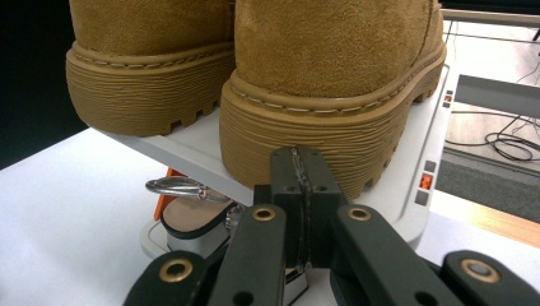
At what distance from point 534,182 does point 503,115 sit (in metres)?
0.659

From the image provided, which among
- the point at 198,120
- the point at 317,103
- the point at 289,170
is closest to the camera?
the point at 289,170

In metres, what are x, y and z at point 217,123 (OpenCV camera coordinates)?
(-0.035, -0.020, 0.185)

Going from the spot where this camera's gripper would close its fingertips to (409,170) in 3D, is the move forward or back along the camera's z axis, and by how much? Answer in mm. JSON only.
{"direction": "forward", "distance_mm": 28}

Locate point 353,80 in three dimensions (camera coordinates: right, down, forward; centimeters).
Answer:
(3.3, -2.8, 10.9)

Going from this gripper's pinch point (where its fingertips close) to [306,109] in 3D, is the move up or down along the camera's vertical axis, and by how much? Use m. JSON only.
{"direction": "up", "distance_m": 0.024}

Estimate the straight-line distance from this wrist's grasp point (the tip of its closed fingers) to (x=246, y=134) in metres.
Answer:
0.024

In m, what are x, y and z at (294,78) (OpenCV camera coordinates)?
(0.010, -0.030, 0.111)

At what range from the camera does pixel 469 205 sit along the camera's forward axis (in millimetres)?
375

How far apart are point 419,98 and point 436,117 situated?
2.5 cm

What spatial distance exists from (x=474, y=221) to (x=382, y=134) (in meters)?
0.348

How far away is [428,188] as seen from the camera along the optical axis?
12.8cm

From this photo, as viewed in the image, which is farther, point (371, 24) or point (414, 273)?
point (371, 24)

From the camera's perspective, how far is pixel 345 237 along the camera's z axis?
64 millimetres

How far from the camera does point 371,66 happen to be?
10.7 centimetres

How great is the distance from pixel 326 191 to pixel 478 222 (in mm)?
383

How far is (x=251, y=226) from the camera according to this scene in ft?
0.212

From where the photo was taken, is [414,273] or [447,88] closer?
[414,273]

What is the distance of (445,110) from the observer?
0.624 feet

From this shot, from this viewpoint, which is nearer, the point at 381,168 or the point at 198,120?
the point at 381,168

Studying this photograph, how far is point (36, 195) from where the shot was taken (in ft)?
1.207

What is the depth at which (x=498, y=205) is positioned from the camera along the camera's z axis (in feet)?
4.074

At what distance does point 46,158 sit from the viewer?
0.432m

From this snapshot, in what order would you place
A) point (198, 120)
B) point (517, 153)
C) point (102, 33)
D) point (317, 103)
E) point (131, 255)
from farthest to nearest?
point (517, 153) > point (131, 255) > point (198, 120) > point (102, 33) > point (317, 103)

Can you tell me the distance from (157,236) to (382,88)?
0.281m

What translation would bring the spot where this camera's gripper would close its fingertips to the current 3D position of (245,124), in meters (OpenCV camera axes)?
(-0.019, -0.019, 0.007)

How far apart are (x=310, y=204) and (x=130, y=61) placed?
0.420 ft
